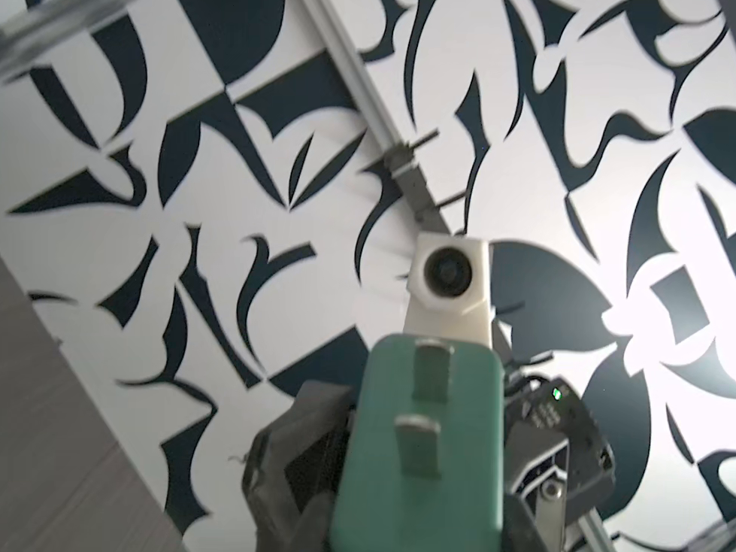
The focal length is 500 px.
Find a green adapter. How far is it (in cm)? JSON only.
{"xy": [415, 538], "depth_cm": 8.0}
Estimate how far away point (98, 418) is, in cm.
58.6
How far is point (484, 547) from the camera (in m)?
0.08
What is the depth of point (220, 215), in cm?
64.8
